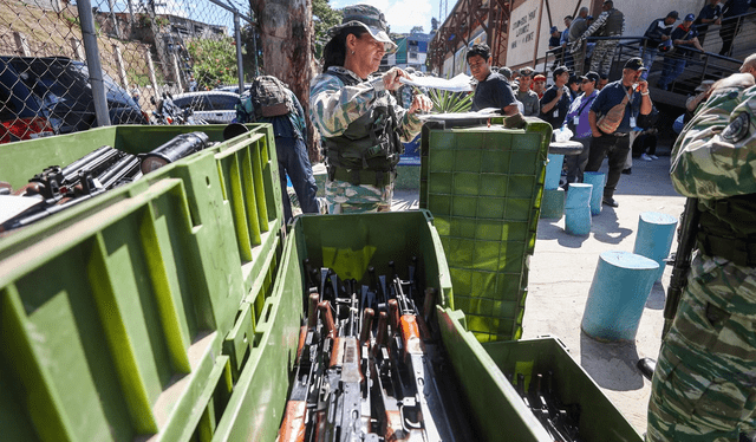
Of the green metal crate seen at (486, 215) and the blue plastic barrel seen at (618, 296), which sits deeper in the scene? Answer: The blue plastic barrel
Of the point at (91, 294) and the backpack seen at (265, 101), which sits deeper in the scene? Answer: The backpack seen at (265, 101)
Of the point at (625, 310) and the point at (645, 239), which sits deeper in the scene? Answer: The point at (645, 239)
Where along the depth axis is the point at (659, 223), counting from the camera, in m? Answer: 2.69 m
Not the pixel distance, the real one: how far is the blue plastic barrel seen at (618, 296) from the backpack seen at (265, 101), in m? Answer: 2.29 m
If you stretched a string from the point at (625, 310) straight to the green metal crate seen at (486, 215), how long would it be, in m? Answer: 0.95 m
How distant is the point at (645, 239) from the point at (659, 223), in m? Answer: 0.13 m
